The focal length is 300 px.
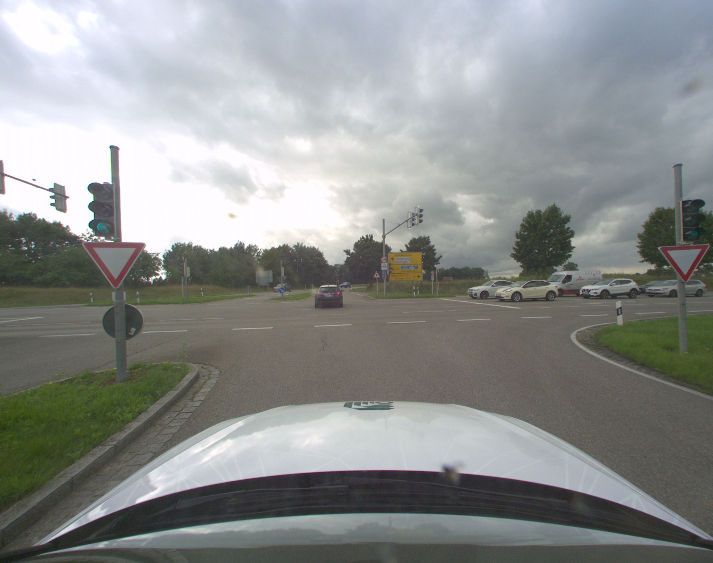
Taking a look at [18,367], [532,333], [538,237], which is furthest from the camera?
[538,237]

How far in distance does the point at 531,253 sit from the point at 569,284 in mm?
13462

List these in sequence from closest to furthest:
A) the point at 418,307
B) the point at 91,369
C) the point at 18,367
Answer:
the point at 91,369 → the point at 18,367 → the point at 418,307

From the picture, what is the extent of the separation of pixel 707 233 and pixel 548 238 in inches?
753

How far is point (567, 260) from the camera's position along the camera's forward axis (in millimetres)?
39595

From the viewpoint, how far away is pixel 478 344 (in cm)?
762

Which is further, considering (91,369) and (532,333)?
(532,333)

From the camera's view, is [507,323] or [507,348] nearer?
[507,348]

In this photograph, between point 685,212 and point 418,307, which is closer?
point 418,307

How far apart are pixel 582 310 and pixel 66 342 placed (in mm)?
20844

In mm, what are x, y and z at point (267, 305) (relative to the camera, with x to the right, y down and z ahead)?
(-6332, 1709, 21829)

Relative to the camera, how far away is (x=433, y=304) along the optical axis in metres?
20.1

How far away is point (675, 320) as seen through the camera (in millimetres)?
10800

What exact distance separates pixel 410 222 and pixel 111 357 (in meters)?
19.2

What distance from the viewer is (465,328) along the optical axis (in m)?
10.2

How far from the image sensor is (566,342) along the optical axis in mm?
7822

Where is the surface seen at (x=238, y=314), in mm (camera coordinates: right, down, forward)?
(-6151, 1717, 15958)

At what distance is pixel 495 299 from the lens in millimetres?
24089

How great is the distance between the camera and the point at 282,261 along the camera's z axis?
221 ft

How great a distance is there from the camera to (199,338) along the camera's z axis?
9506 millimetres

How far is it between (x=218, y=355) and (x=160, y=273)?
7.84 ft

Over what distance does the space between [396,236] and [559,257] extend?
926 inches

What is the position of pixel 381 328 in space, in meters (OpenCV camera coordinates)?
(0.88, 1.61, 10.53)
